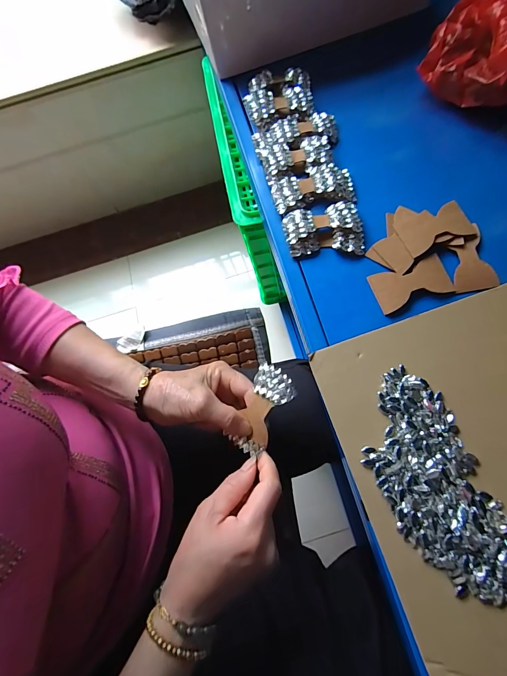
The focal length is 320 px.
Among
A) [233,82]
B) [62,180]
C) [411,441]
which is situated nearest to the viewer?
[411,441]

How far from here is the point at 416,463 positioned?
28.8cm

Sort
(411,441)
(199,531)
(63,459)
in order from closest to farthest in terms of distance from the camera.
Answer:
(63,459)
(199,531)
(411,441)

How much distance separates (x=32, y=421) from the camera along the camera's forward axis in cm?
21.6

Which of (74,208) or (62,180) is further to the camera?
(74,208)

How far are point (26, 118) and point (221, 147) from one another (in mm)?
683

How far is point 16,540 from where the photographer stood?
0.195 m

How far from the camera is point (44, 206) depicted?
117.5 cm

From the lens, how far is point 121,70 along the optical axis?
0.778 m

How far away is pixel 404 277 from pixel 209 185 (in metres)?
1.079

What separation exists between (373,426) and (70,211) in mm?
1346

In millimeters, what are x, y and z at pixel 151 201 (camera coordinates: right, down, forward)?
(-400, -551, 1248)

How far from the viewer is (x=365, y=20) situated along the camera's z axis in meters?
0.444

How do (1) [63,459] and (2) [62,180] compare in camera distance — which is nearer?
(1) [63,459]

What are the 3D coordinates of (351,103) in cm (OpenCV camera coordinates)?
(13.9, -33.2, 41.1)

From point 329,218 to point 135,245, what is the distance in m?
1.009

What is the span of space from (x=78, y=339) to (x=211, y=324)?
0.715ft

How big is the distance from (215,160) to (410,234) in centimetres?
100.4

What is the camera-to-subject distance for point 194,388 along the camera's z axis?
1.002ft

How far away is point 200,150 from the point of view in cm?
109.0

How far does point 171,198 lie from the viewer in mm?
1234

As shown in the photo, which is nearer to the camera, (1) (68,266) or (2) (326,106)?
(2) (326,106)

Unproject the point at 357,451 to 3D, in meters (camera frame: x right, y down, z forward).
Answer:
(0.101, 0.106, 0.307)
